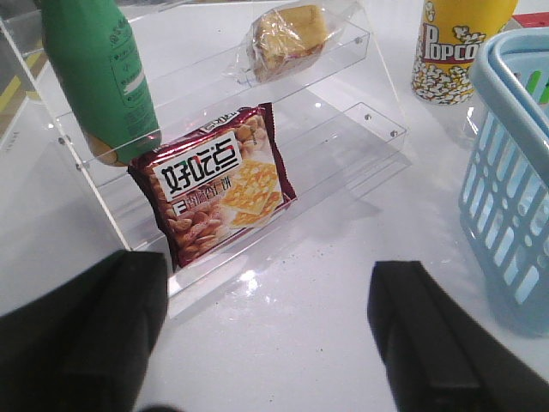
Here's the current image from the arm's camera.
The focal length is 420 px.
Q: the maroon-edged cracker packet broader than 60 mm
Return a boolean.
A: true
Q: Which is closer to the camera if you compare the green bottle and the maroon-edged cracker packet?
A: the green bottle
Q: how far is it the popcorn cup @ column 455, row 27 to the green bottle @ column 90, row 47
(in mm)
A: 409 mm
